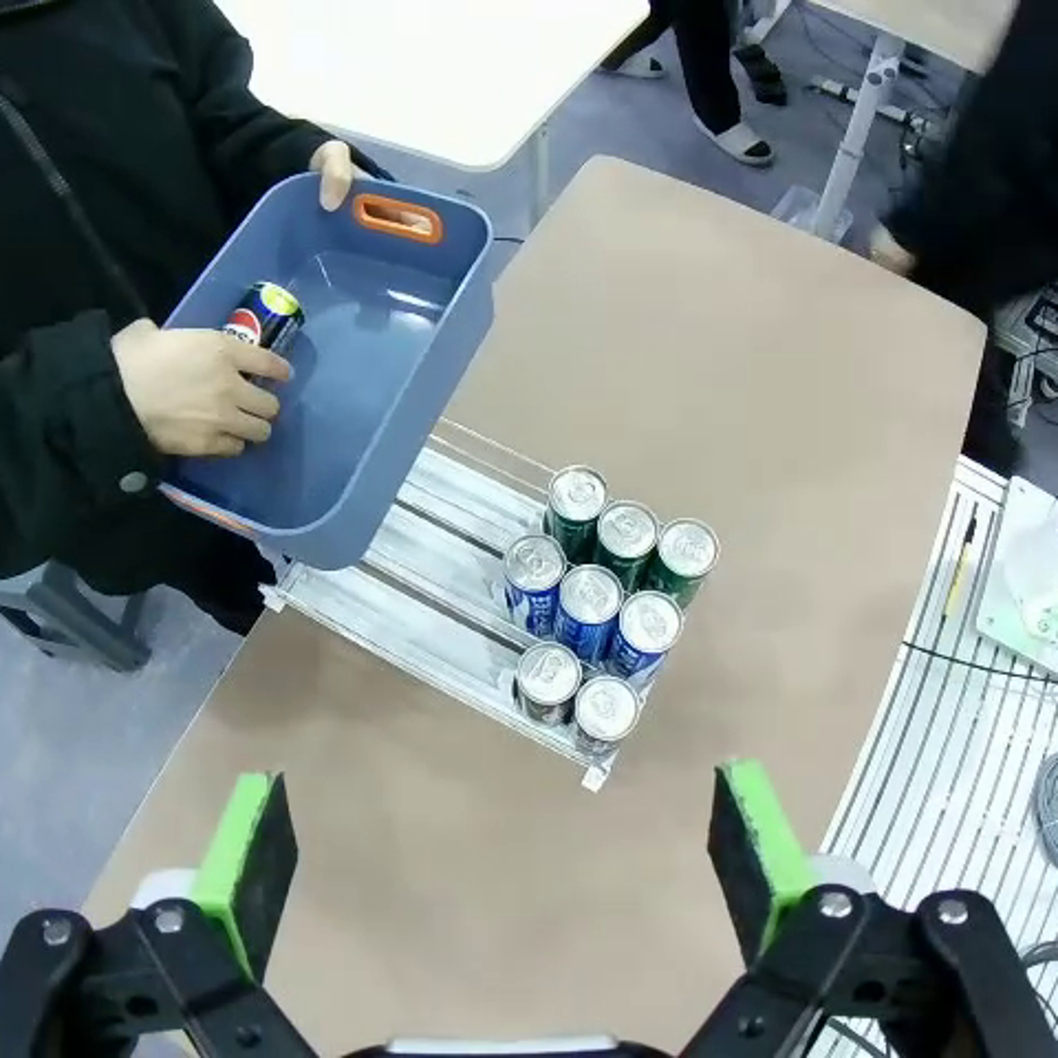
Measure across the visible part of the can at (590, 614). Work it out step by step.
Real size ~ 4.6 cm
Edge pixels: (559, 610), (616, 618)
Size in the image = sqrt((616 - 559)**2 + (618 - 610)**2) = 58 px
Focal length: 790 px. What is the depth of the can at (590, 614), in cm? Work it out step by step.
Depth = focal length * real size / size in the image = 790 * 4.6 / 58 = 62.7 cm
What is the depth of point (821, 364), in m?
0.878
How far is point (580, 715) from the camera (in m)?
0.610
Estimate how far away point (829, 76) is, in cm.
247.9
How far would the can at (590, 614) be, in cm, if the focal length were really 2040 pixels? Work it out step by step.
Depth = focal length * real size / size in the image = 2040 * 4.6 / 58 = 161.8 cm
